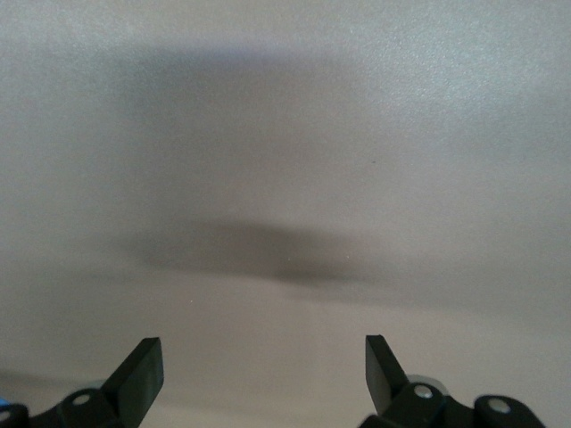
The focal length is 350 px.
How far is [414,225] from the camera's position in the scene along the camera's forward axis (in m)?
0.199

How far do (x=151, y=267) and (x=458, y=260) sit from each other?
0.632 ft

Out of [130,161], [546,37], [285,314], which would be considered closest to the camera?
[546,37]

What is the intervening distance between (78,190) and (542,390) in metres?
0.334

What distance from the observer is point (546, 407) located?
0.242 metres

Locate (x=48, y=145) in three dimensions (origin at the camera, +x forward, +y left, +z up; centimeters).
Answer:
(20.0, 14.0, 4.1)

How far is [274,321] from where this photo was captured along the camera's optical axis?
23.3 centimetres

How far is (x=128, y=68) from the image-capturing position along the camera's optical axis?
7.08 inches

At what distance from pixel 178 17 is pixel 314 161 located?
99mm

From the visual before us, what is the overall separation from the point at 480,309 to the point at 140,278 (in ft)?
0.726

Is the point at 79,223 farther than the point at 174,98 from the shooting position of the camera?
Yes

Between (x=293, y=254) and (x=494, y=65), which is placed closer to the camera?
(x=494, y=65)

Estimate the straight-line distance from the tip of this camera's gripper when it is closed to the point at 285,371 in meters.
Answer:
0.102

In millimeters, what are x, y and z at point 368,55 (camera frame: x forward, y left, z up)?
(168, -40, 78)

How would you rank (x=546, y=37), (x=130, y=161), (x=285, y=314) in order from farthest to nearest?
(x=285, y=314) → (x=130, y=161) → (x=546, y=37)

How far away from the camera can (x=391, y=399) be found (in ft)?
0.370

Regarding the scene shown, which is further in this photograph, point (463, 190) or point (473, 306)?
point (473, 306)

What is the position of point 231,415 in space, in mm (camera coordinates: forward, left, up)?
(271, 44, -158)

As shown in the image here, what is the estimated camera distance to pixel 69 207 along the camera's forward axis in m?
0.214

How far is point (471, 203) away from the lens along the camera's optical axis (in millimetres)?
192

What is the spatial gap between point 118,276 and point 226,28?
0.555 ft

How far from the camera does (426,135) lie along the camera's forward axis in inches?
7.10

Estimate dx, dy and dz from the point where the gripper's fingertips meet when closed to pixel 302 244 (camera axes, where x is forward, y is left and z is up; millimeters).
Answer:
(46, -20, 42)

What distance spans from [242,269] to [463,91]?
159 millimetres

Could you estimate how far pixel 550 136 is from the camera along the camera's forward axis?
176 millimetres

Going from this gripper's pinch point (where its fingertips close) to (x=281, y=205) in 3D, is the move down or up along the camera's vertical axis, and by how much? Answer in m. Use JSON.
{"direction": "up", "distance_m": 0.066}

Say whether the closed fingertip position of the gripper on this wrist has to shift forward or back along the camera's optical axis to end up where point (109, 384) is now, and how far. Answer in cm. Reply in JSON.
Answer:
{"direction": "back", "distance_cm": 5.0}
